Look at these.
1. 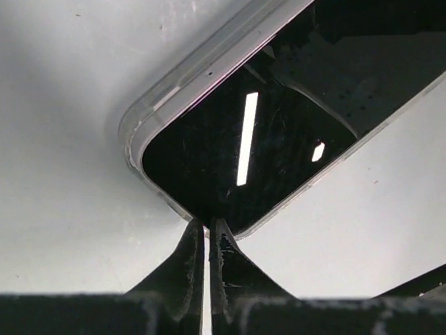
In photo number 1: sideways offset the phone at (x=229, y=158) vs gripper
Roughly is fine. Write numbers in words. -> eight millimetres right
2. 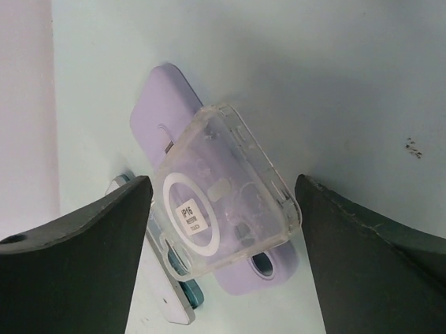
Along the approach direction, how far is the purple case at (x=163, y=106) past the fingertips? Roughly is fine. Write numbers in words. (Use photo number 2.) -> sixty-three millimetres
